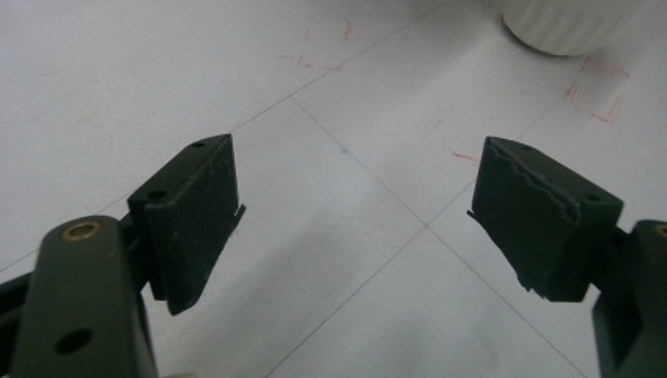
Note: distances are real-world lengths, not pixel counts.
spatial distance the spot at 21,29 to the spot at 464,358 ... 26.4 centimetres.
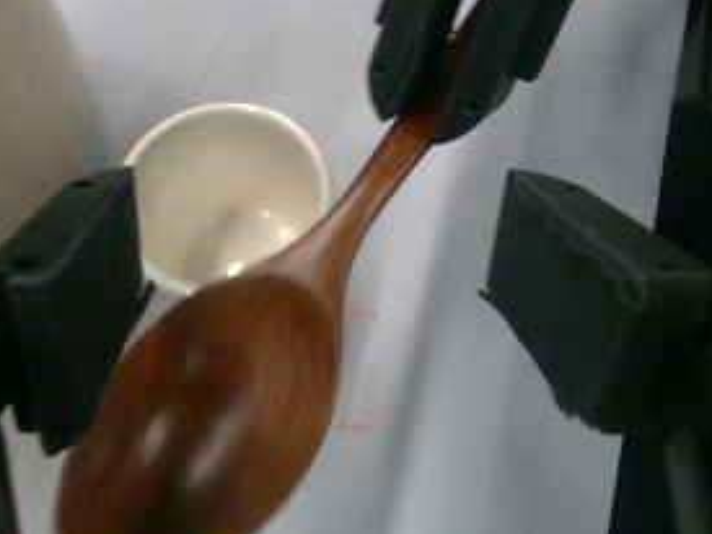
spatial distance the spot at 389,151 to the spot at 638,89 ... 17.5 centimetres.
